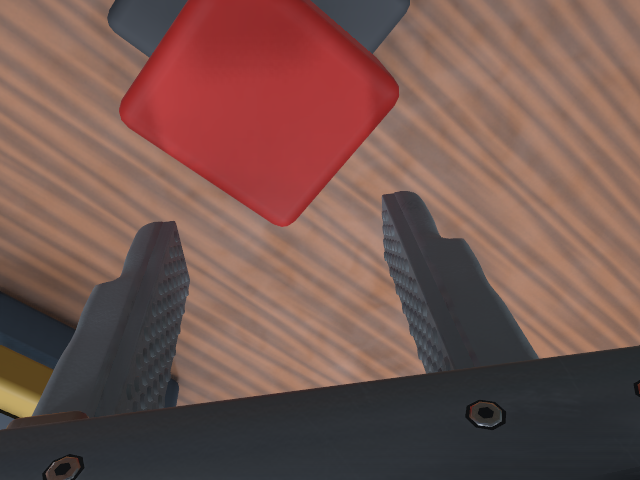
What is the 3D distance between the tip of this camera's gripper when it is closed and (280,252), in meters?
0.29

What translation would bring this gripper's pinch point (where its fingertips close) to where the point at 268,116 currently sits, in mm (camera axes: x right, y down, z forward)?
(-3, -31, -16)

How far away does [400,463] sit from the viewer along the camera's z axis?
6.5 centimetres

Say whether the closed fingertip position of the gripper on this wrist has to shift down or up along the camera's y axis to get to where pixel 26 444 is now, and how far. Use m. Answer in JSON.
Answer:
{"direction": "down", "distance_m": 0.026}

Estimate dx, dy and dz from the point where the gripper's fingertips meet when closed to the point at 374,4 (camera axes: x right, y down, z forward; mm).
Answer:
(38, -119, 135)

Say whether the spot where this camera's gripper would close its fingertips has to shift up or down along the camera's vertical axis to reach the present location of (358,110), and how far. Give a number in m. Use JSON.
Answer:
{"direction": "up", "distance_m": 0.033}

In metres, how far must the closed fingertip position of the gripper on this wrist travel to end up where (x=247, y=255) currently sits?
0.29

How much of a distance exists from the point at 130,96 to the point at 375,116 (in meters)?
0.06

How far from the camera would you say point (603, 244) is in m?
0.47

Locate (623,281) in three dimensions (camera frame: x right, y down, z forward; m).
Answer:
(0.254, 0.035, 0.491)

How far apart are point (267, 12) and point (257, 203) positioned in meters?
0.05

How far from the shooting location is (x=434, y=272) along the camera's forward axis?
12.1 centimetres

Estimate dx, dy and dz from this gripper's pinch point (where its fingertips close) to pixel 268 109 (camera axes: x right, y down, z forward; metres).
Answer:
(-0.003, -0.032, -0.016)

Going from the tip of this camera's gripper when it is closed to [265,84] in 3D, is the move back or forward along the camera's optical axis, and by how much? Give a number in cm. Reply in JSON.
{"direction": "back", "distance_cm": 1.9}

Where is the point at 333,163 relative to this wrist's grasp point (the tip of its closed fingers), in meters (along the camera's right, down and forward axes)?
(0.014, -0.020, -0.008)

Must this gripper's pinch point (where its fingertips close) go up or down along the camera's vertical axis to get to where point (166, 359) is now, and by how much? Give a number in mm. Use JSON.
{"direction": "down", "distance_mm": 27}

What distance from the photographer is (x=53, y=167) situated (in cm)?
40.1

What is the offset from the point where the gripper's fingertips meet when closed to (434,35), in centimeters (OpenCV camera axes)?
(8.5, -13.3, 21.8)

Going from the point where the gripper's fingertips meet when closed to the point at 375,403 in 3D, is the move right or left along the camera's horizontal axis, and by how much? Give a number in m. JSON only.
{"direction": "right", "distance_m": 0.017}

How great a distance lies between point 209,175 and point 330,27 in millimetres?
49
